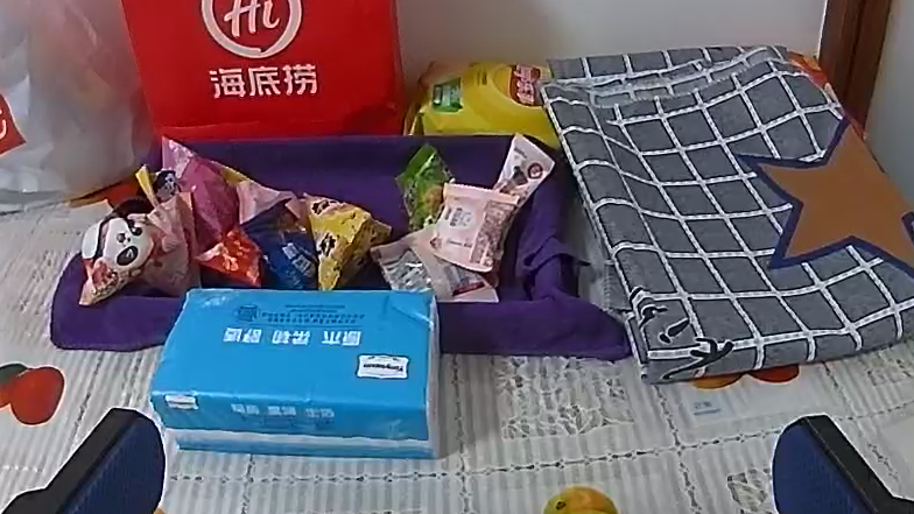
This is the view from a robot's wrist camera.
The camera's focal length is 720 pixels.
[request] Which way must the yellow chip bag near (x=347, y=231) move to reach the purple cloth near (x=542, y=315), left or right? Format: JSON
[reply] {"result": "right"}
[request] Reply with right or left: which side of the purple cloth near (x=542, y=315) is the blue tissue pack near (x=257, y=373) on in the image? Format: JSON
[reply] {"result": "left"}
[request] Up or down in the image: which way must the blue tissue pack near (x=257, y=373) move to reach the yellow chip bag near (x=347, y=231)? Format: JSON
[reply] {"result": "up"}
[request] To be placed on the yellow chip bag near (x=347, y=231), does the purple cloth near (x=542, y=315) have to go down or up in the frame? Format: JSON
[reply] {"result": "up"}
[request] Is a finger opening of 0.04 m wide enough for the blue tissue pack near (x=257, y=373)? Format: JSON
[reply] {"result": false}
